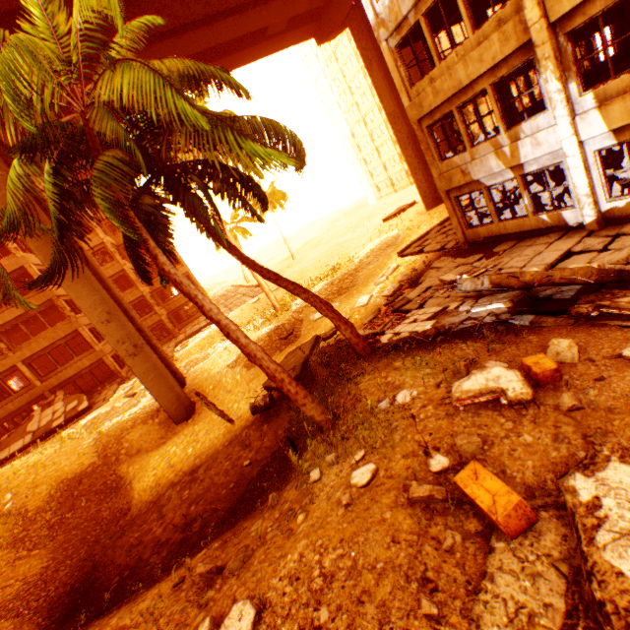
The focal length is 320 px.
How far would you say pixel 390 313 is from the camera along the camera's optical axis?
518 inches

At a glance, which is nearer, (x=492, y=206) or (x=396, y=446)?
(x=396, y=446)

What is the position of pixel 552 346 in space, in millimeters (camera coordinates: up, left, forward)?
(-554, -4248, 5629)

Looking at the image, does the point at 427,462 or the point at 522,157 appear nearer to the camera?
the point at 427,462

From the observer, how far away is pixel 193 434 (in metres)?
15.2

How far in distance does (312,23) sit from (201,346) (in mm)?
25884

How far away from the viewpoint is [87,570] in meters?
9.21

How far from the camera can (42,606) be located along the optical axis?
805 centimetres

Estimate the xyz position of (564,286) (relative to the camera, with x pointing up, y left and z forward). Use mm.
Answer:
(705, -6269, 7914)

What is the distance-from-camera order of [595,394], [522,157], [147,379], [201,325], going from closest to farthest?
[595,394], [522,157], [147,379], [201,325]

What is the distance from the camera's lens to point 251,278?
54125 millimetres

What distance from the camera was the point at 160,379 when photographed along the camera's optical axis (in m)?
16.3

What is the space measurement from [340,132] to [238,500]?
75.1 metres

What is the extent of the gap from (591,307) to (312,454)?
6.44 metres

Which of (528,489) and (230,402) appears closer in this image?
(528,489)

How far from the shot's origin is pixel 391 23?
36.7ft

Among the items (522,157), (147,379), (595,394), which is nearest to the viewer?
(595,394)

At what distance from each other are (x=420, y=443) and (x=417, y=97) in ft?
41.4

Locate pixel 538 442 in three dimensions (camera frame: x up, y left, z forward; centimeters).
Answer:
(-171, -300, 423)

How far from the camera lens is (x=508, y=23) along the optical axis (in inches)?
337

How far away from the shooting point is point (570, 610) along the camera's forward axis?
2.61 m

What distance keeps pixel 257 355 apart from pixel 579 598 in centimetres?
606

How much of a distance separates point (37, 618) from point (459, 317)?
499 inches
